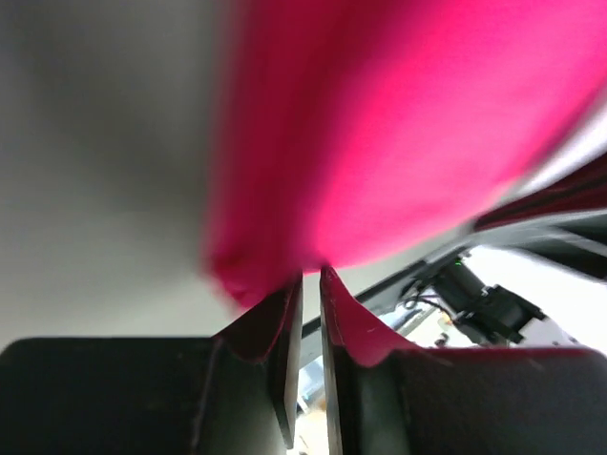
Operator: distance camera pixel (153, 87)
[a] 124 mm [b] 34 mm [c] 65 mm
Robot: [c] 65 mm
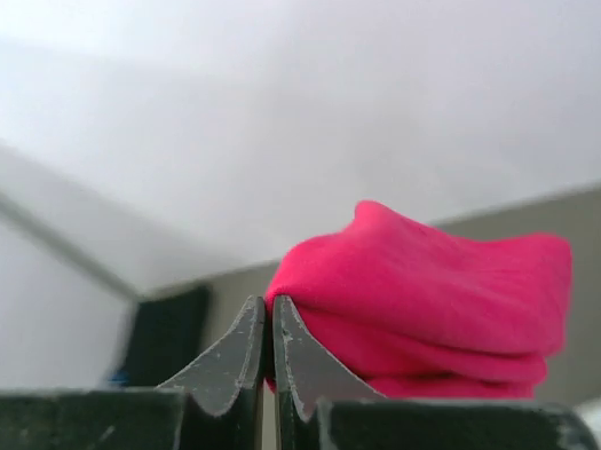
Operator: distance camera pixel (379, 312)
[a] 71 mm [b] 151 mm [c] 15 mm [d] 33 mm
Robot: [b] 151 mm
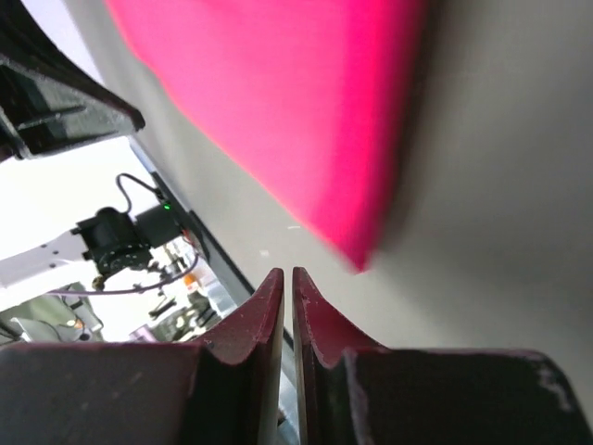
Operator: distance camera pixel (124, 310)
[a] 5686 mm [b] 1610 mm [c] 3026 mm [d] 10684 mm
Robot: [c] 3026 mm
